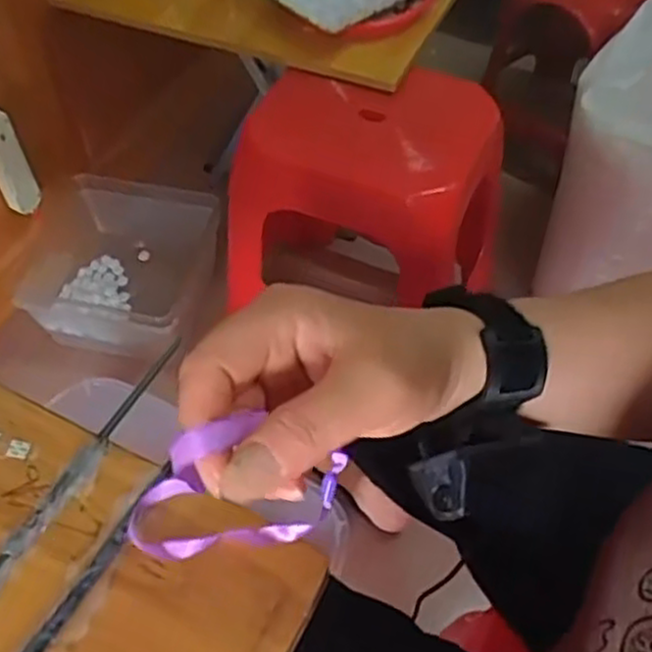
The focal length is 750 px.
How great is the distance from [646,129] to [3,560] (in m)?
0.997

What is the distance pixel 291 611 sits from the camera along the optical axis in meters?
0.400

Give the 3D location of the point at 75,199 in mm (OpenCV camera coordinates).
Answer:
(-500, -252, 1485)

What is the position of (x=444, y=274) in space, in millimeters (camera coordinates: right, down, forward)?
(177, -78, 1125)

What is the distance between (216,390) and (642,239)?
1140mm

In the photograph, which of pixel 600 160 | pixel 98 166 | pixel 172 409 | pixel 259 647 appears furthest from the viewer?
pixel 98 166

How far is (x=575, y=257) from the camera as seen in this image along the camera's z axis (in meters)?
1.302

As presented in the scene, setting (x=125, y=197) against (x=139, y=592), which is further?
(x=125, y=197)

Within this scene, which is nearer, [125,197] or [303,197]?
[303,197]

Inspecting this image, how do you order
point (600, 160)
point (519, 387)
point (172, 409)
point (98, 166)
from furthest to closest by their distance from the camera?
1. point (98, 166)
2. point (600, 160)
3. point (172, 409)
4. point (519, 387)

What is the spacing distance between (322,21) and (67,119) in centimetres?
63.3

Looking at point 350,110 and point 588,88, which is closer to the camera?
point 350,110

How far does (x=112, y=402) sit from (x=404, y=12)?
732 millimetres

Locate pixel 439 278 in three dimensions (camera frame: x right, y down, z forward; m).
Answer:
(0.172, -0.071, 1.141)

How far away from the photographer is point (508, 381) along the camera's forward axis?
0.321 metres

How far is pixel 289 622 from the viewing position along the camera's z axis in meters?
0.397

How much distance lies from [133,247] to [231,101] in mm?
356

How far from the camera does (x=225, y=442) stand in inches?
9.89

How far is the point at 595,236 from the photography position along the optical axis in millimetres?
1258

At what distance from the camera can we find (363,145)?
101.5cm

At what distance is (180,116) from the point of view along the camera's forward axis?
1.525 m

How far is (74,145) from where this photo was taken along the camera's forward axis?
1495 mm

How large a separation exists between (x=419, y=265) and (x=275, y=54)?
1.263 feet
